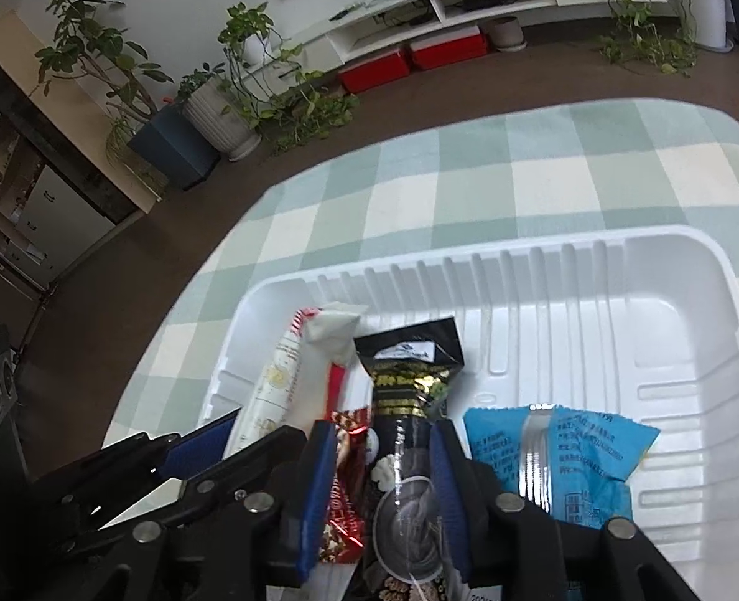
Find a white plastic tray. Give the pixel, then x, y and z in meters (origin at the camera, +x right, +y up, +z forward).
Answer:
[692,301], at (0.151, 0.003, 0.132)

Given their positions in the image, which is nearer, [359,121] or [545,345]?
[545,345]

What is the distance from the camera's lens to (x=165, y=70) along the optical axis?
1.675m

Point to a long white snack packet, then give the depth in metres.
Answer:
(287, 376), 0.166 metres

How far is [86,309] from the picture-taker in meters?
2.202

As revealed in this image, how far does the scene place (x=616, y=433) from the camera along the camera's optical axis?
0.103 m

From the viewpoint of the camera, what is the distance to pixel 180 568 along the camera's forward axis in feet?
0.188

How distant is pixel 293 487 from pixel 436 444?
45 mm

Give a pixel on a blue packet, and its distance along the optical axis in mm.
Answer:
(567, 451), 103 mm

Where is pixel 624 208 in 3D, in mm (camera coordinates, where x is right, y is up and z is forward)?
(144, 56, 177)

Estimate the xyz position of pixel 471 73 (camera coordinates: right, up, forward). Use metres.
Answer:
(0.431, 1.007, 1.416)

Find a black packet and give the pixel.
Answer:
[412, 401]

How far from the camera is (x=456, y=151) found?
0.271 metres

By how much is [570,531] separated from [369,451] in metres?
0.086

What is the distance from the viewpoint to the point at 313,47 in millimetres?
1469

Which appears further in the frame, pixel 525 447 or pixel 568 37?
pixel 568 37

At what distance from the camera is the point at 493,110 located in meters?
1.185

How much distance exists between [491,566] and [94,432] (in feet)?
6.136

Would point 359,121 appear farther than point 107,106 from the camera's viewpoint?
No

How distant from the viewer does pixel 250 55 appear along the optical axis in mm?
1548

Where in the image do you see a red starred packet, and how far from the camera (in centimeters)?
(340,501), 14.0 centimeters

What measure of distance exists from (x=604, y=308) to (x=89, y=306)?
2903mm
